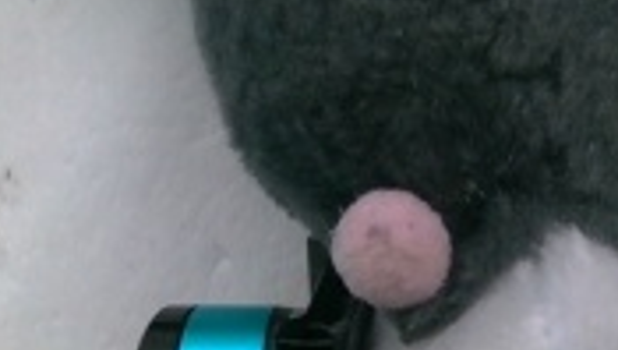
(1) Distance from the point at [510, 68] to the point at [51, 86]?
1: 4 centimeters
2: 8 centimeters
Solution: 2: 8 centimeters
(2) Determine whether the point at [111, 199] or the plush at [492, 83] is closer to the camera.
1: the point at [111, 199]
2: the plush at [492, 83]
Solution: 2: the plush at [492, 83]
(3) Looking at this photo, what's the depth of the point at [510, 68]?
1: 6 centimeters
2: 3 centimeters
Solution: 1: 6 centimeters
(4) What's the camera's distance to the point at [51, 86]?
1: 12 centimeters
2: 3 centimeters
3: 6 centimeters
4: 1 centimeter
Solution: 1: 12 centimeters
